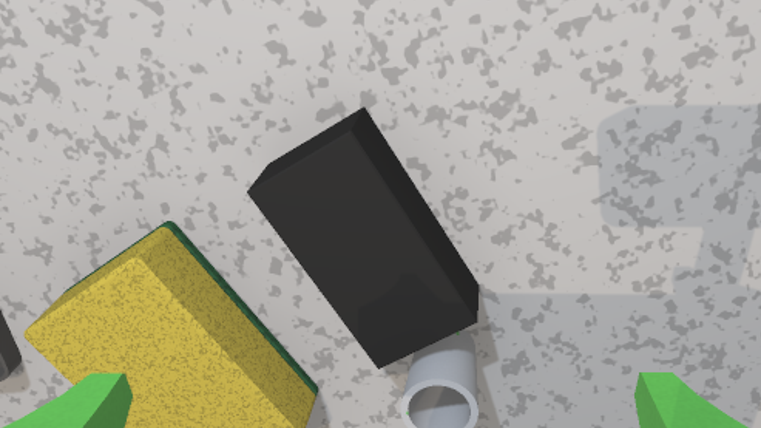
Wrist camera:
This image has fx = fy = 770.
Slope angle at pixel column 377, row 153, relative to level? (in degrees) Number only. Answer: 90
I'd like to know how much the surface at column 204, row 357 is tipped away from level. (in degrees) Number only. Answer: 0
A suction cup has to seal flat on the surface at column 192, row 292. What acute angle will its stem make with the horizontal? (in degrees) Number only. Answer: 0
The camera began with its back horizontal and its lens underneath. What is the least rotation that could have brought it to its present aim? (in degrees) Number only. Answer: 25
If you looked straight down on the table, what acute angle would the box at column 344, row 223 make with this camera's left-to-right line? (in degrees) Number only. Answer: 57
